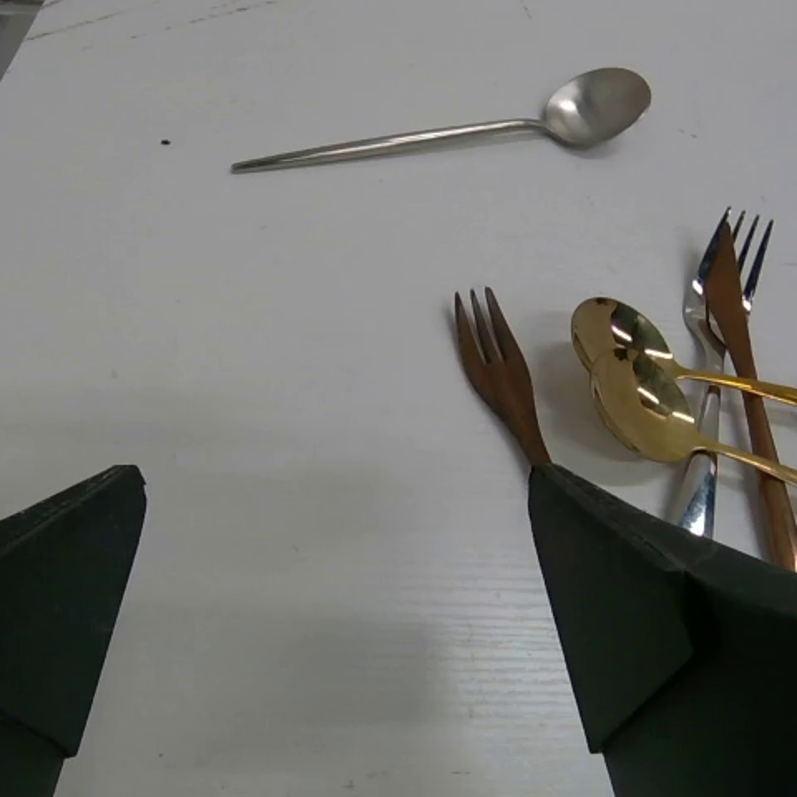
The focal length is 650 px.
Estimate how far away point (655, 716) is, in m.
0.088
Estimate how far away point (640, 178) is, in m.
0.311
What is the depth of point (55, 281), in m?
0.263
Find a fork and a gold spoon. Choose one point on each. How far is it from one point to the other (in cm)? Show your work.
Fork: pixel (493, 364), depth ~ 24.9 cm
Gold spoon: pixel (641, 405), depth ~ 21.6 cm
Offset in the image plane ~ 4.6 cm
Depth offset = 24.9 - 21.6 = 3.3 cm
Straight-line distance = sqrt(offset in the image plane**2 + depth offset**2) = sqrt(4.6**2 + 3.3**2) = 5.7 cm
